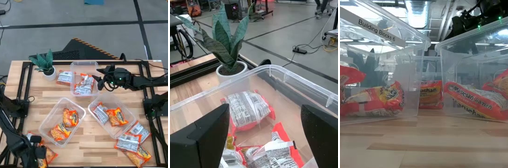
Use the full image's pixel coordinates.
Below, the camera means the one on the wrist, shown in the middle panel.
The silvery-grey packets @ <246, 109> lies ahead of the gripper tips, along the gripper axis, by 23 centimeters.
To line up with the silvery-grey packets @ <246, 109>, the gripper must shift left.
